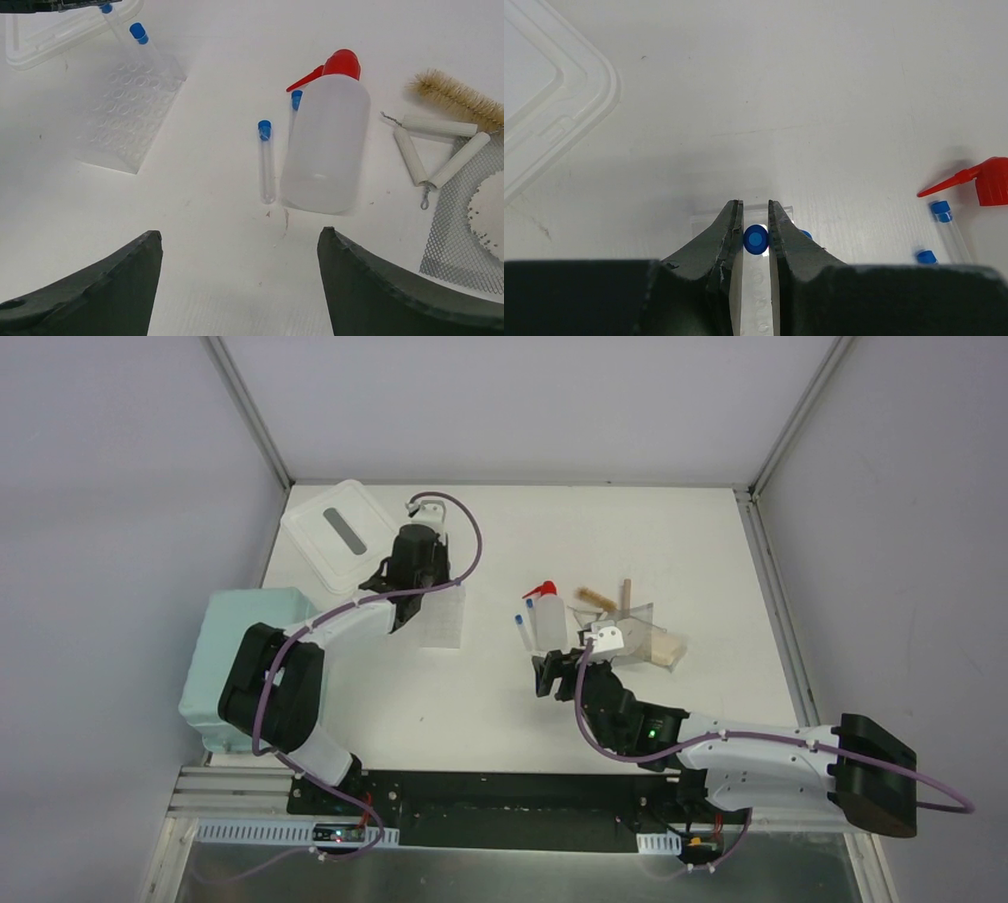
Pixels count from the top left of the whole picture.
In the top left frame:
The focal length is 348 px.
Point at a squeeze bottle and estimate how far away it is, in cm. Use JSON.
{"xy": [325, 144], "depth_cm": 25.6}
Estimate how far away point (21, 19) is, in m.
0.53
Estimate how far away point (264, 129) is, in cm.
32.8
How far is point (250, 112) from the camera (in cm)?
35.5
